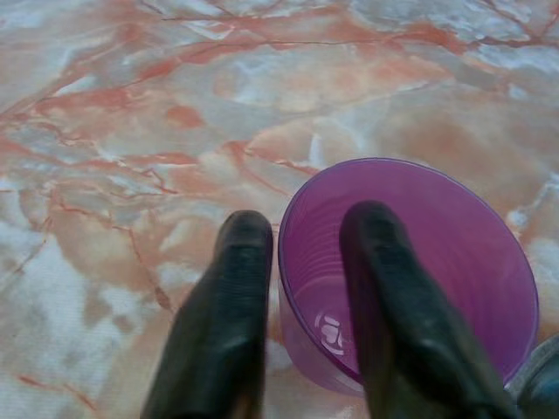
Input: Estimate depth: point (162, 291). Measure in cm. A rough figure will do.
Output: 17 cm
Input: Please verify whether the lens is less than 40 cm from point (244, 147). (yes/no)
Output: yes
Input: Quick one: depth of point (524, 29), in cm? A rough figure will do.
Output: 37 cm
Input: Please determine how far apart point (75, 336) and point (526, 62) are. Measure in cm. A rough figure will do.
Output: 41 cm
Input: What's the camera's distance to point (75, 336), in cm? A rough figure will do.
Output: 16 cm
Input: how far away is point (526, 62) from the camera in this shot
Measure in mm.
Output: 328 mm
